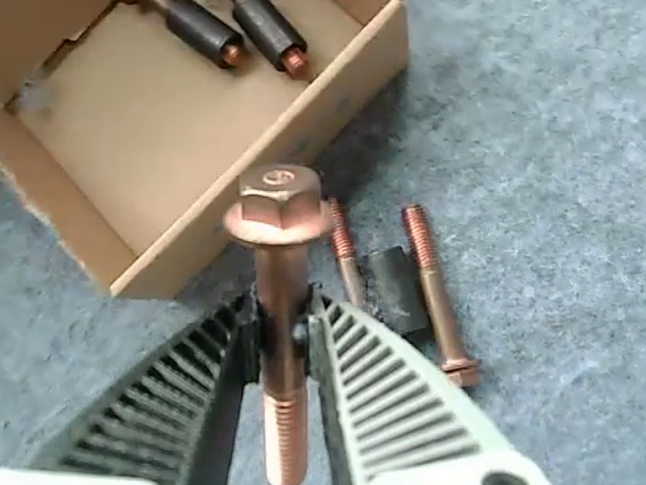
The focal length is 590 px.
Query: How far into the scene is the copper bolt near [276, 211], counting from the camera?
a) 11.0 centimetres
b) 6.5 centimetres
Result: a)
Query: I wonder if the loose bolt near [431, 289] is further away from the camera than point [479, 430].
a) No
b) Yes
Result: b)
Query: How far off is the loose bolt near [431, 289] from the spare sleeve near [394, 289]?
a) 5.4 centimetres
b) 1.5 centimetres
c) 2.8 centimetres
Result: b)
